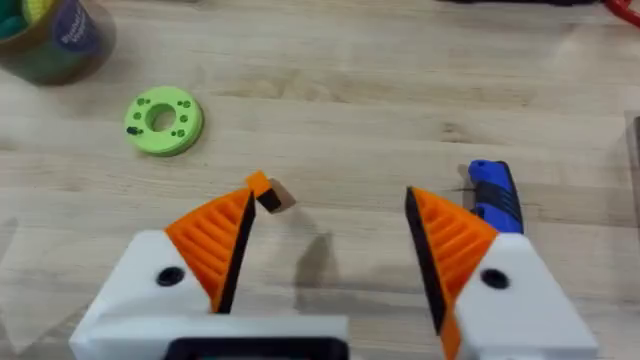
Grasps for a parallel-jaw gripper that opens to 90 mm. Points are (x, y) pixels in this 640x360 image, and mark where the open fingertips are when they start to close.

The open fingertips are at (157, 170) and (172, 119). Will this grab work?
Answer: Yes

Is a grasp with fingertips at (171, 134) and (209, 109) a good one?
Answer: No

